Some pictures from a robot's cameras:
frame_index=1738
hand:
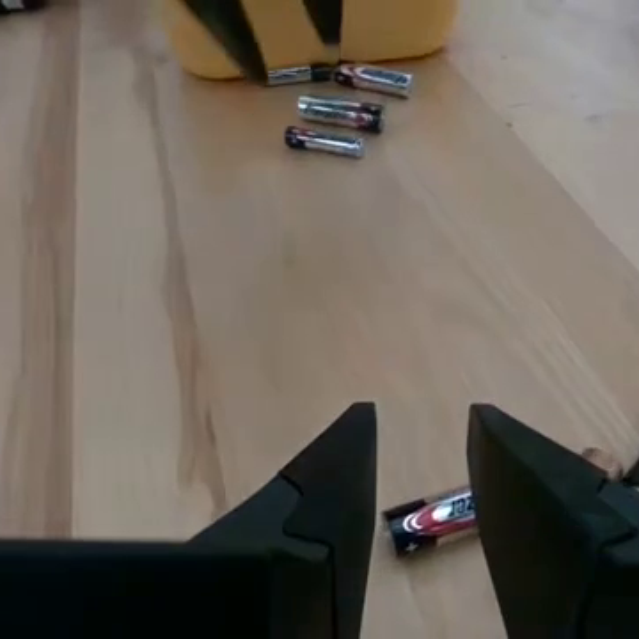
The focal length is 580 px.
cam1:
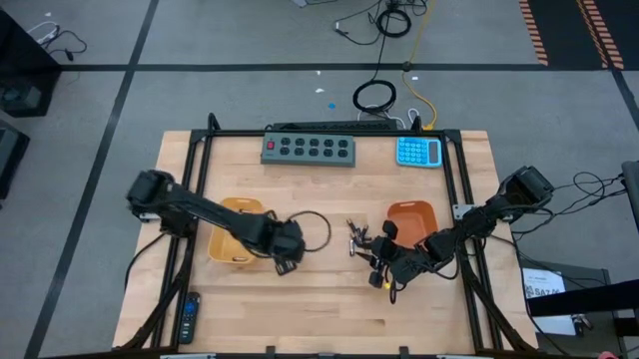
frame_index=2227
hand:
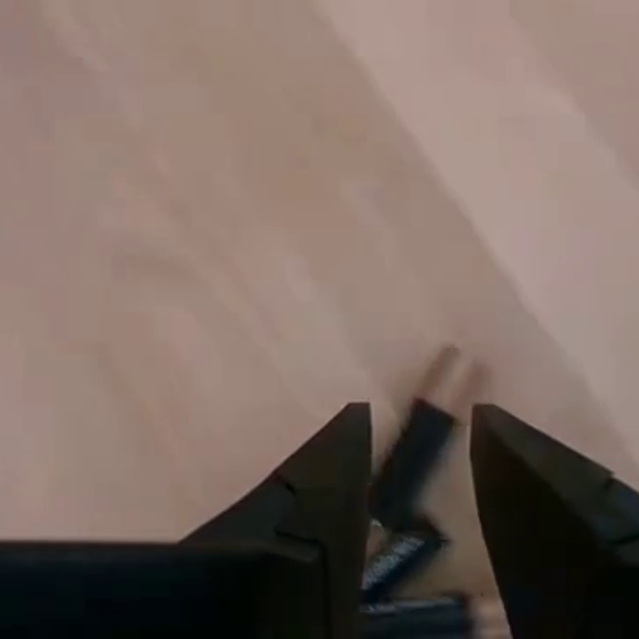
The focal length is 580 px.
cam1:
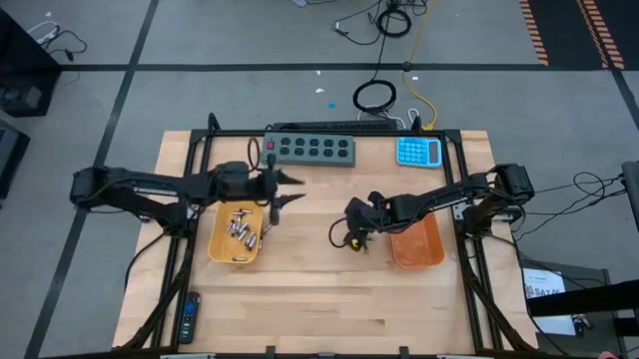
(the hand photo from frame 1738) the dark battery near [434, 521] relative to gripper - right 0 in; down 2 in; forward 2 in
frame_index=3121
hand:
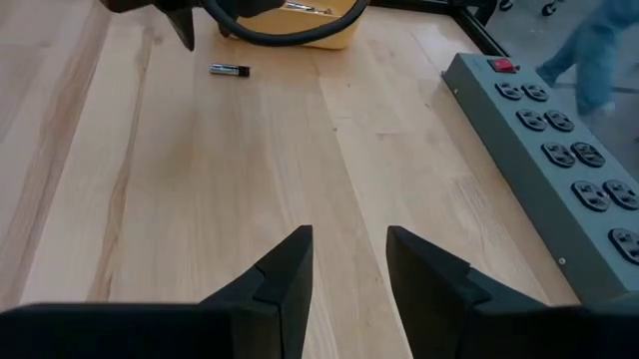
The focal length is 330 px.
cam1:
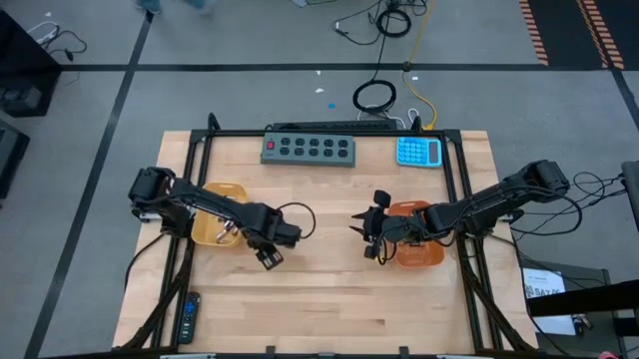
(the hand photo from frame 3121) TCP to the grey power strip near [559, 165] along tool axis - 8 in
